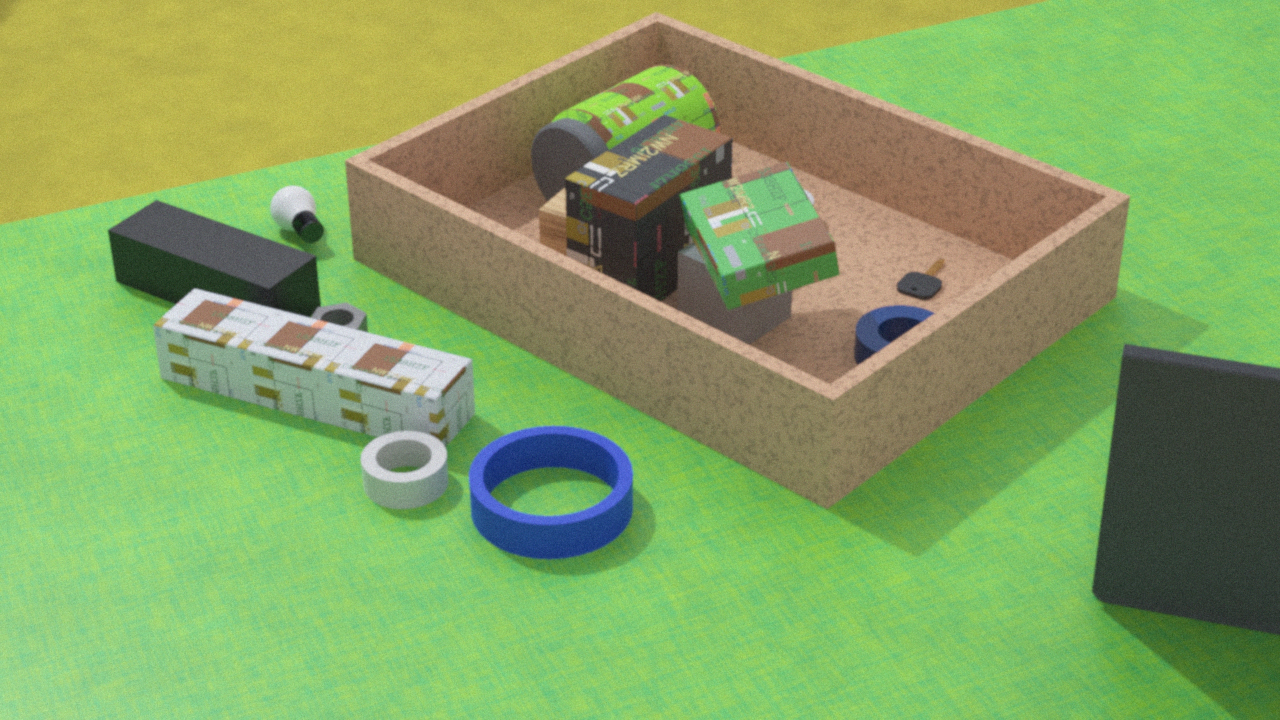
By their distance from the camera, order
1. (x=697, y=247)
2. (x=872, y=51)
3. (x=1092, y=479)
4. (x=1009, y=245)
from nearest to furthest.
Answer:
(x=1092, y=479)
(x=697, y=247)
(x=1009, y=245)
(x=872, y=51)

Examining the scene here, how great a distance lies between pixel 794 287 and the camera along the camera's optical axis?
131.5 centimetres

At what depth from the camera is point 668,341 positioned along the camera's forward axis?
4.156 ft

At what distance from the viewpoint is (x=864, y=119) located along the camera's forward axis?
58.56 inches

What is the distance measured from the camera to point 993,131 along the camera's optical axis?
160.4cm

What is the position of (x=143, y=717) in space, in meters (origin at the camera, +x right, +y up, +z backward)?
(-0.248, -0.178, -1.095)

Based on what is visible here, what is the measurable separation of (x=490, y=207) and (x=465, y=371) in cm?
25.1

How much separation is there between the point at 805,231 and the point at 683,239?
0.375 feet

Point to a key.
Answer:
[921, 283]

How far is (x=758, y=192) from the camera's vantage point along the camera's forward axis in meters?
1.35

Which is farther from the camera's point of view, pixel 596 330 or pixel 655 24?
pixel 655 24

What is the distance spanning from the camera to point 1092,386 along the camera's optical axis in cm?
133.3

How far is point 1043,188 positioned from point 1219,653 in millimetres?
381

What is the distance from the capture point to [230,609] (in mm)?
1163

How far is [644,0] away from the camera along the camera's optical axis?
126.94 inches

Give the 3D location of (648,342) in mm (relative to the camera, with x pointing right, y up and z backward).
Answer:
(5, 10, -1280)

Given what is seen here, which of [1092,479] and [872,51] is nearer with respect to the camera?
[1092,479]

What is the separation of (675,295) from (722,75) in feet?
0.73

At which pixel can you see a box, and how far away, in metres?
[642, 202], 1.346 metres
